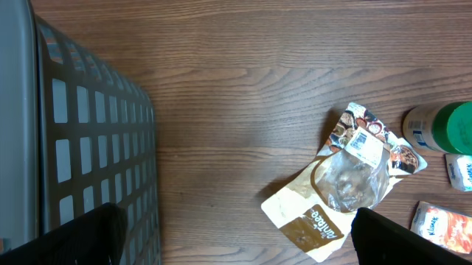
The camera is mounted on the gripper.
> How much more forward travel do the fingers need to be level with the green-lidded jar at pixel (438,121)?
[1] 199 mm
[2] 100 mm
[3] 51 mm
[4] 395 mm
[1]
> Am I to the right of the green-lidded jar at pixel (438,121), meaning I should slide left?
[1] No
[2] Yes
[1]
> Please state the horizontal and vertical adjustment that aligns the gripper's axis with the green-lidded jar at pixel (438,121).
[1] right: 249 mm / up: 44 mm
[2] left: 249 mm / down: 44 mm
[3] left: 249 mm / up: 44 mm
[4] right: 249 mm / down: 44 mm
[4]
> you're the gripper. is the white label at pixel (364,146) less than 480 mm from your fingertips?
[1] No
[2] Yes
[2]
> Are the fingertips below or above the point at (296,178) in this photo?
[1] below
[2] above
[1]
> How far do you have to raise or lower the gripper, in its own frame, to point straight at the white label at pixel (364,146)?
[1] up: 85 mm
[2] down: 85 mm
[2]
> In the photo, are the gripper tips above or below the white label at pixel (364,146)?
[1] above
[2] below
[2]
